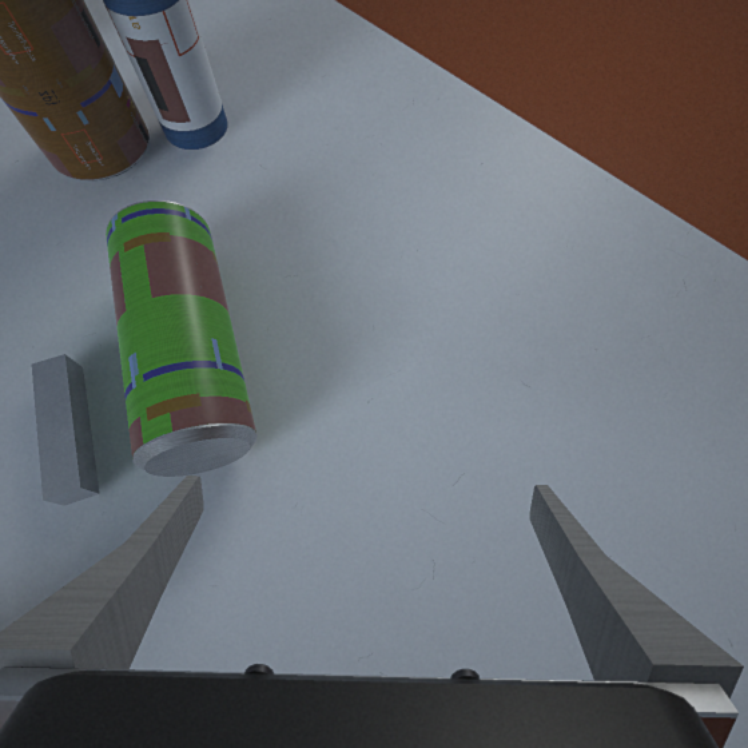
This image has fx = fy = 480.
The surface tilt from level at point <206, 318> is 46 degrees.
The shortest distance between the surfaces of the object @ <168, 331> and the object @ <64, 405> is 3.1 cm.
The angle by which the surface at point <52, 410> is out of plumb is 90 degrees.
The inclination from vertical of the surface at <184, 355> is 72 degrees.
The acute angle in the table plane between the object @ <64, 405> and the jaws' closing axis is 69 degrees.
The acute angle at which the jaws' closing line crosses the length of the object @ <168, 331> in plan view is 71 degrees.
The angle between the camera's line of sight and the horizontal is 66 degrees.
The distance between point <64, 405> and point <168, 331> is 7.5 cm.
